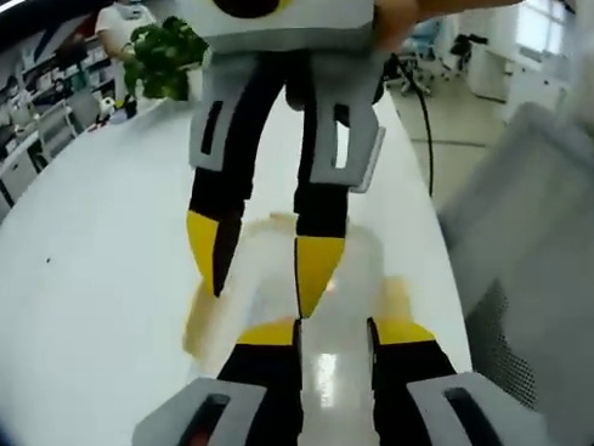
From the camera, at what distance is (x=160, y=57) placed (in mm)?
479

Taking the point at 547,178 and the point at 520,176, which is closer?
the point at 547,178

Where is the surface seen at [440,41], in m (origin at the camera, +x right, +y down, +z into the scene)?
(2.387, -3.121, 3.116)

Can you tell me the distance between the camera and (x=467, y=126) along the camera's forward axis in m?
2.067

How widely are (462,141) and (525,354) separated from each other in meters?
2.318

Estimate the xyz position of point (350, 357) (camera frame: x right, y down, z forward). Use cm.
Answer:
(3.9, 10.9, 18.4)

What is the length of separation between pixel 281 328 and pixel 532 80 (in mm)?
2841

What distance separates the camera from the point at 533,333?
0.135 m

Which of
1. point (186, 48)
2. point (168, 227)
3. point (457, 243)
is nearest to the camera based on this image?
point (457, 243)

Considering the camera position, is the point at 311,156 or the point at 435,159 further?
the point at 435,159

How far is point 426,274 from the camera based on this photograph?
22.5 centimetres

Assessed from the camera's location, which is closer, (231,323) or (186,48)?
(231,323)

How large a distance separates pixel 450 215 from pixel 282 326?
0.251m

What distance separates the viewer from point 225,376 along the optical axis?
0.231 feet

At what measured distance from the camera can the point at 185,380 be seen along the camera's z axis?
0.178 m

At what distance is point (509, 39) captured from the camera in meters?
2.156

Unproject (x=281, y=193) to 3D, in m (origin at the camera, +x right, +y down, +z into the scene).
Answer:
(-0.021, -0.037, 0.333)

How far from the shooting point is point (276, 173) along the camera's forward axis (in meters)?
0.368

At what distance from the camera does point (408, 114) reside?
2.296 meters

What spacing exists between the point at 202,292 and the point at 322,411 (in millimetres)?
155

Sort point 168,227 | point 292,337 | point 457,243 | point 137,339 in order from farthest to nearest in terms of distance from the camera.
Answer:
point 168,227 > point 457,243 > point 137,339 > point 292,337

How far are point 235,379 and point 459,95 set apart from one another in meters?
3.933
